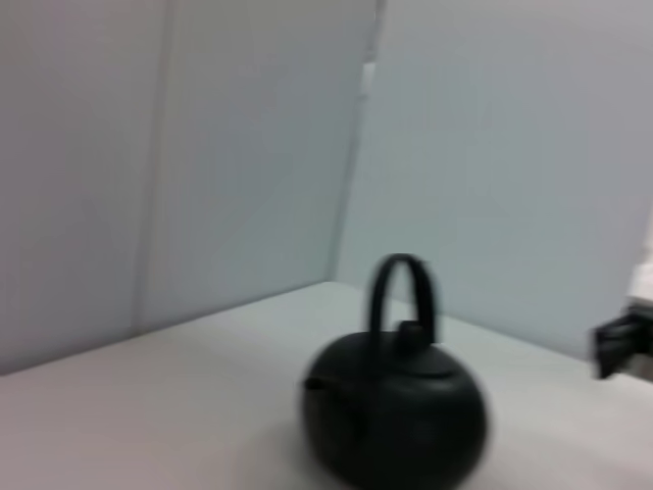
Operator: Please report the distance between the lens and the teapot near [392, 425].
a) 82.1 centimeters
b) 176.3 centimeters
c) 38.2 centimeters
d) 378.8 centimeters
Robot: c) 38.2 centimeters
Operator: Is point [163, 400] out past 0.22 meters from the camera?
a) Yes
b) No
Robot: a) Yes
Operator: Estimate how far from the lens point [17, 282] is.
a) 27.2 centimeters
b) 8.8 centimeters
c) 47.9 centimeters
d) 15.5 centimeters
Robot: c) 47.9 centimeters
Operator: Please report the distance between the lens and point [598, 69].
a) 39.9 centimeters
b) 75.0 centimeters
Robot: b) 75.0 centimeters
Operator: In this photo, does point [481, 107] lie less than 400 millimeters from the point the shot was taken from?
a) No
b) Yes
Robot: a) No
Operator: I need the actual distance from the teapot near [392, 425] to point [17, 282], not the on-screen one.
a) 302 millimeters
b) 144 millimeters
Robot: a) 302 millimeters
